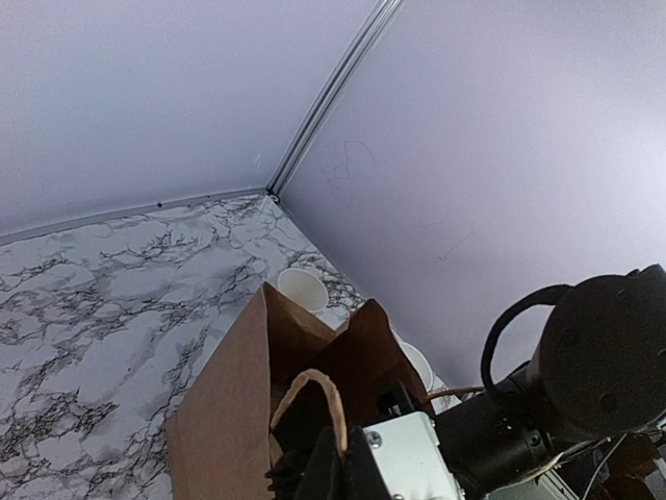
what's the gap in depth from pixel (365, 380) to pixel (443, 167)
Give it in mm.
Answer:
438 millimetres
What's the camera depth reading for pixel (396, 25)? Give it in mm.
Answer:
665 millimetres
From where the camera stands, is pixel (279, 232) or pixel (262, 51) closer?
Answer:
Pixel (262, 51)
